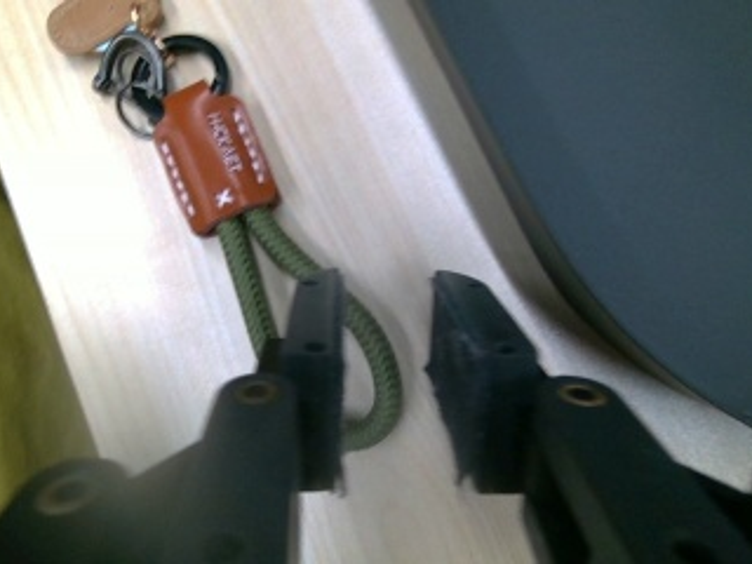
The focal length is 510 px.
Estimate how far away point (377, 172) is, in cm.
13.0
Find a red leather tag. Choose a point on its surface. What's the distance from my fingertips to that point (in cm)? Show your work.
Where the fingertips would meet: at (382, 320), depth ≈ 11.2 cm
Red leather tag: at (210, 149), depth ≈ 13.2 cm
Forward = object depth - fingertip depth = 13.2 - 11.2 = 2.0 cm
Right of the fingertips ≈ -4.3 cm
Down from the fingertips ≈ -4.3 cm
Total distance = √(forward² + right² + down²) = √(2.0² + (-4.3)² + (-4.3)²) = 6.4 cm
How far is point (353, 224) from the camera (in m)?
0.131
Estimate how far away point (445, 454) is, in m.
0.124
